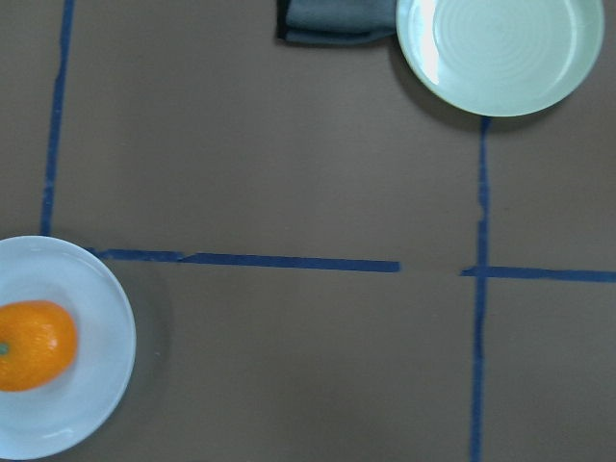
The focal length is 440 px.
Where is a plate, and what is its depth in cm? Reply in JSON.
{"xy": [501, 58], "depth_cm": 41.4}
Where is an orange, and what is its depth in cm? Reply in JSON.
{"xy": [37, 327], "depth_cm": 35.9}
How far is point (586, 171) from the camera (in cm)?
40.8
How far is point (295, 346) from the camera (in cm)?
39.7
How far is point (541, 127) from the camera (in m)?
0.412
